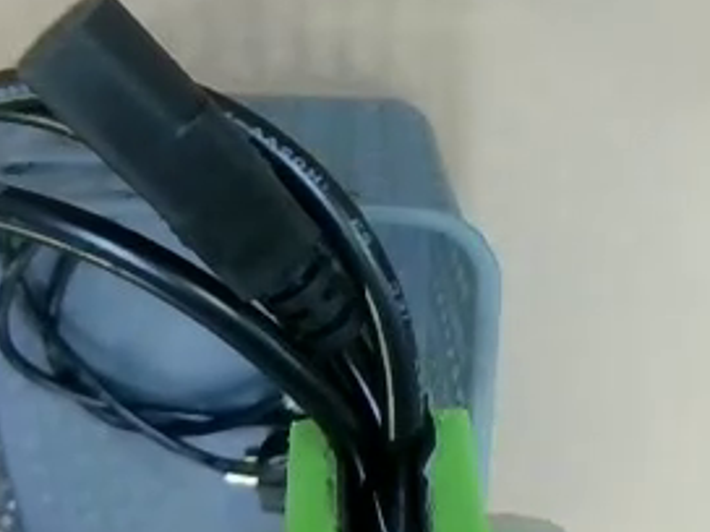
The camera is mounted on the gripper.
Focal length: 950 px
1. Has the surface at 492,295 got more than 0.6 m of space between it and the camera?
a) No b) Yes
a) No
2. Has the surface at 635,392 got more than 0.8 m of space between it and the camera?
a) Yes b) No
b) No
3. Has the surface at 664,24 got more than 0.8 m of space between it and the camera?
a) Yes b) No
b) No
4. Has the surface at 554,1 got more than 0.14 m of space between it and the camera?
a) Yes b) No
a) Yes
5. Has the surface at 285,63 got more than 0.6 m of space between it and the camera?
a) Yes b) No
b) No
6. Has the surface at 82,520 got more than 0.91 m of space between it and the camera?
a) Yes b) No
b) No
